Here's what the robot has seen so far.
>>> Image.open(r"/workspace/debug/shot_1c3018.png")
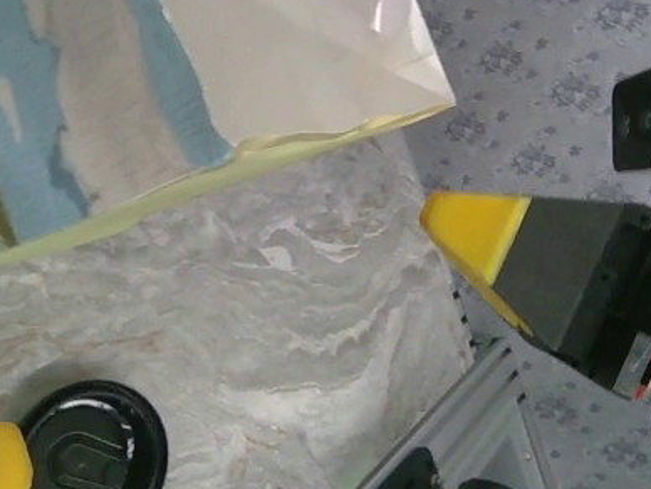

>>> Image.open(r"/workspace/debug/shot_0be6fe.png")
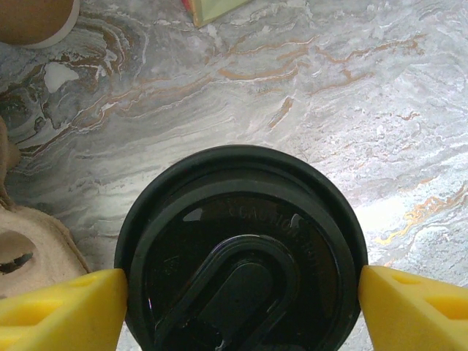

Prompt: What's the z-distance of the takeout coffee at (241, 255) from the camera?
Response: 9 centimeters.

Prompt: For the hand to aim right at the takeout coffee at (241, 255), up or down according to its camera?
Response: Up.

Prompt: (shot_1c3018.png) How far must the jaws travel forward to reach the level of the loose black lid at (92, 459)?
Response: 20 centimeters.

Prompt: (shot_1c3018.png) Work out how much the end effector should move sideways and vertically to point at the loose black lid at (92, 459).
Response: Left 15 centimeters, down 22 centimeters.

